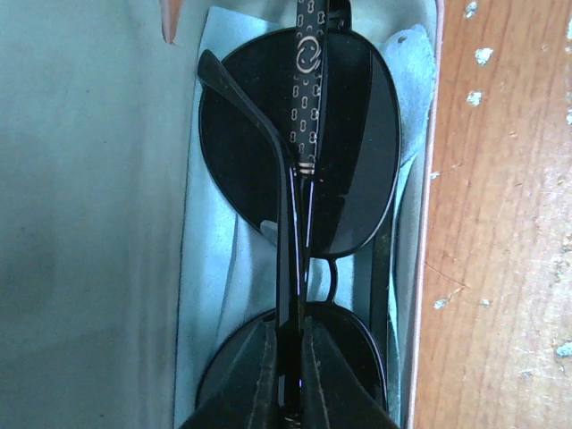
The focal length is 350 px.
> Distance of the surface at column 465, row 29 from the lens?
3.9in.
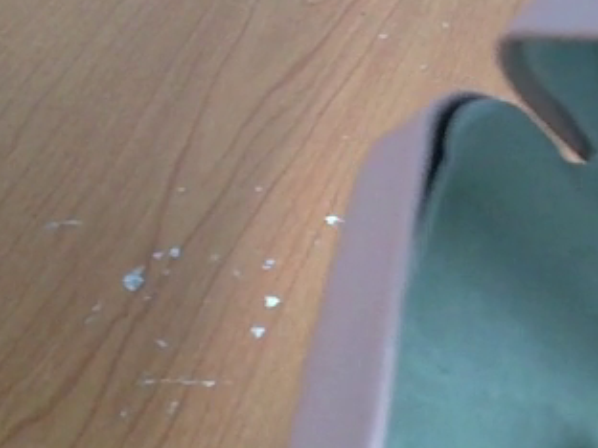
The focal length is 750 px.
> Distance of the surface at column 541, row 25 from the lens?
3.0in.
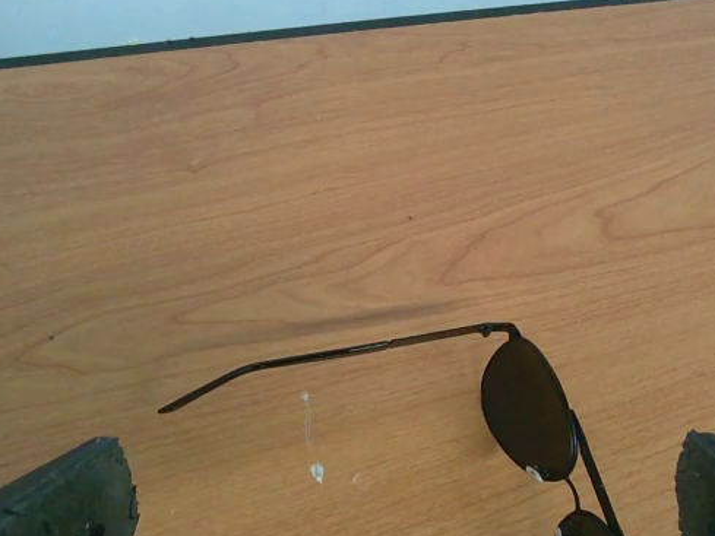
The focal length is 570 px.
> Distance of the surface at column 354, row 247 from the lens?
12.3in.
